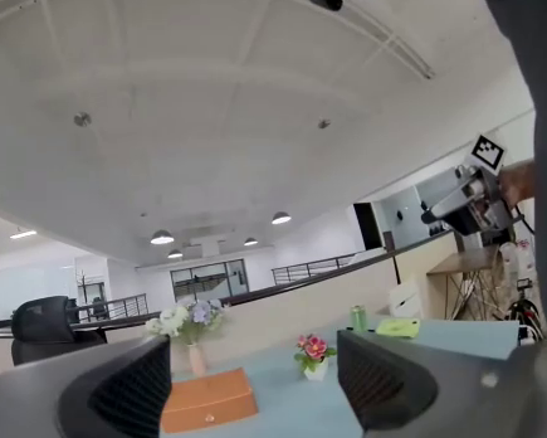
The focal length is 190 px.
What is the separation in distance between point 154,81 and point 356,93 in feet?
10.112

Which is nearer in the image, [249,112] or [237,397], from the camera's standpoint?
[237,397]

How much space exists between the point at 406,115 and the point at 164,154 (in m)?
4.324

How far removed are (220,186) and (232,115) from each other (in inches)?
81.00

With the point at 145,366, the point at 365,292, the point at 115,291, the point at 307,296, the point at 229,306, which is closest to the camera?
the point at 145,366

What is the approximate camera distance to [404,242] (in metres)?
4.658

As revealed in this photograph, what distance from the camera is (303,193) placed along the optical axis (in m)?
5.508

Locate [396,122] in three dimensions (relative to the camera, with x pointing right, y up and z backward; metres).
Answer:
(2.234, 1.771, -3.037)

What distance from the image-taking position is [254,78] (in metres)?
2.366

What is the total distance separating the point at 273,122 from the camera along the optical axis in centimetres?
320.8

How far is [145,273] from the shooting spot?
5.688 m

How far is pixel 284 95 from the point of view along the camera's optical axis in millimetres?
2740

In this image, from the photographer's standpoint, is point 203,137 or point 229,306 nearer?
point 229,306

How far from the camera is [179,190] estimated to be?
4149 millimetres

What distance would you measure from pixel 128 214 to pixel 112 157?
1928 mm

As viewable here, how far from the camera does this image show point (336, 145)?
13.480ft

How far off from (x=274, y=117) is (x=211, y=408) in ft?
11.685

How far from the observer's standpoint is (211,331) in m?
0.694

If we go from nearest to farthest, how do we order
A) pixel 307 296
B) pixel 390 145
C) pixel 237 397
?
pixel 237 397
pixel 307 296
pixel 390 145

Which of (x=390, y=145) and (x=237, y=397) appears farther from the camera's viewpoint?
(x=390, y=145)

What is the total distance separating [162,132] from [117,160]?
999mm

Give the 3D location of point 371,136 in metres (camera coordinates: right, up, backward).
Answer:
(1.948, 1.654, -3.513)

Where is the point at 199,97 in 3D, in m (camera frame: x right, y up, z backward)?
(-1.001, 1.764, -2.373)
